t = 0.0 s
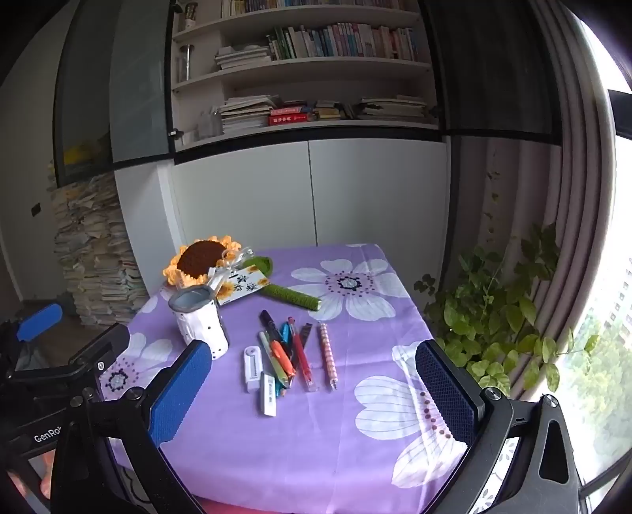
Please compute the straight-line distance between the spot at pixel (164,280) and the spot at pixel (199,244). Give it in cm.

around 48.9 centimetres

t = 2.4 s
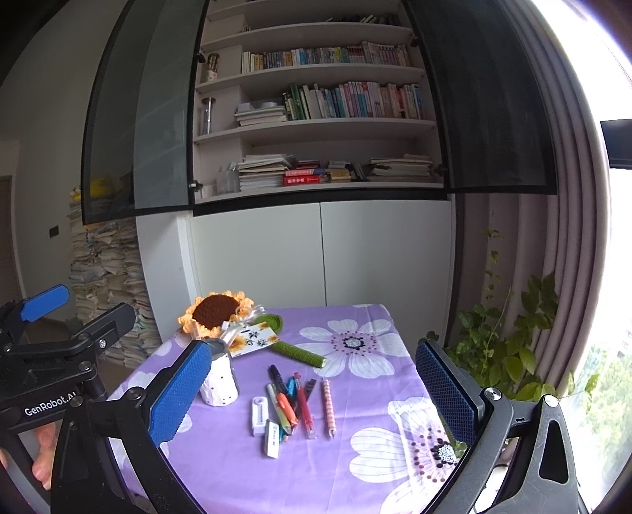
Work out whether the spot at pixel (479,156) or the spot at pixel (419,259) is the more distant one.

the spot at pixel (419,259)

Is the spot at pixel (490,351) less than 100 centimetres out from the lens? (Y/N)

Y

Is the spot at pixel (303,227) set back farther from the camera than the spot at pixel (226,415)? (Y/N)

Y

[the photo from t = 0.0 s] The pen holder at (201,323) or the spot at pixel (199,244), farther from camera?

the spot at pixel (199,244)

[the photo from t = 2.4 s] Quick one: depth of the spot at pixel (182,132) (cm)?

around 75.0 centimetres

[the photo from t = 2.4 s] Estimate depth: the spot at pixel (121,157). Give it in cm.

around 47.1 centimetres

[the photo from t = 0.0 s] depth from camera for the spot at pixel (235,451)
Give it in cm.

around 19.9 centimetres

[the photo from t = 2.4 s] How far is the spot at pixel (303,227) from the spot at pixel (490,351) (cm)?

around 71.7 centimetres

